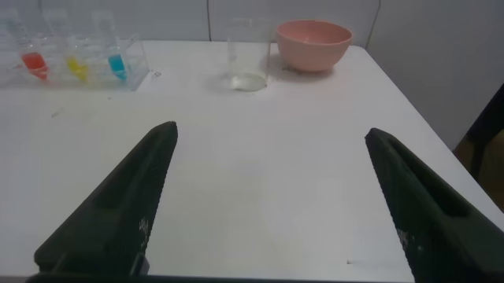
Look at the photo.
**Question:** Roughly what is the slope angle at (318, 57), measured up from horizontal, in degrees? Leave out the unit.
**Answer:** 70

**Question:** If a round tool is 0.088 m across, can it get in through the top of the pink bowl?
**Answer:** yes

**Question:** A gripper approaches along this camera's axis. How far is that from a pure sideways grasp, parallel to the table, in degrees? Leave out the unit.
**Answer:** 41

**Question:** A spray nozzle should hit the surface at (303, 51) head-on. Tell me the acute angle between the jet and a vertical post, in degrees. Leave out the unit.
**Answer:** 71

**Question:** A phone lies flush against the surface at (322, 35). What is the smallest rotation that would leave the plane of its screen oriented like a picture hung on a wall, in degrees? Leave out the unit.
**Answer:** 26

